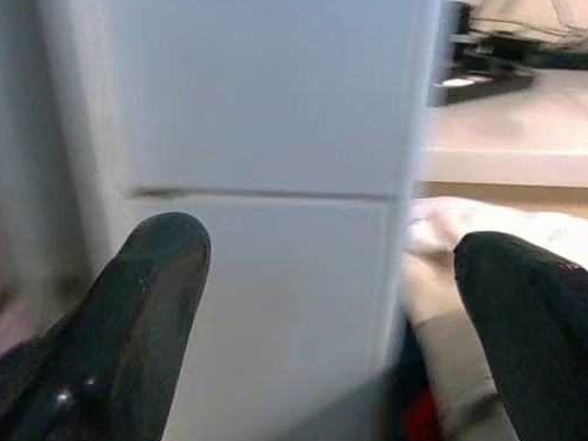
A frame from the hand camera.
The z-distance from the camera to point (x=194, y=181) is 8.6 inches.
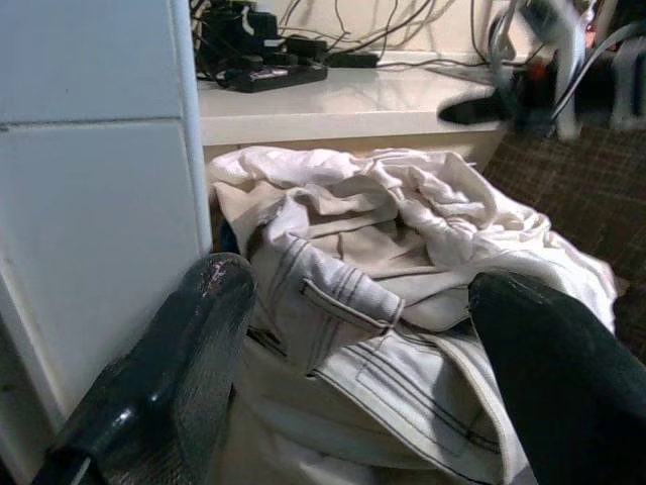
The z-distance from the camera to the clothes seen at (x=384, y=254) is 13.6 inches.
